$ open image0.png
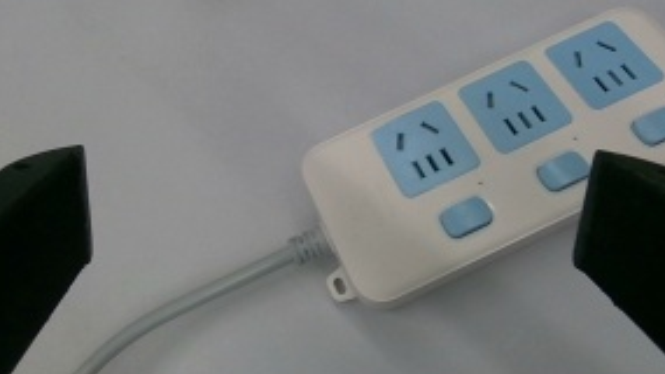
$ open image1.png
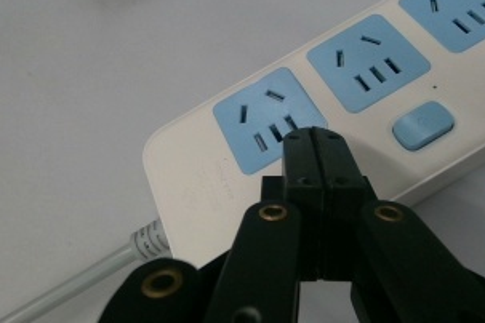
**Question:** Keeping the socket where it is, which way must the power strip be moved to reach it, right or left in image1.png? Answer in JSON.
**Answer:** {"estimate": "left"}

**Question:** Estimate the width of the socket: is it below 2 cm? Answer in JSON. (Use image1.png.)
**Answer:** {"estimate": false}

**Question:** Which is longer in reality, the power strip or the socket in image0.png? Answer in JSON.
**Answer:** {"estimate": "power strip"}

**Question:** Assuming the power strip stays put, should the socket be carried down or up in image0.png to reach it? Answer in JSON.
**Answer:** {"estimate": "down"}

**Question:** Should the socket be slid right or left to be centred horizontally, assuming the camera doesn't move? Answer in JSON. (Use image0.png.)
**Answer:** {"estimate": "left"}

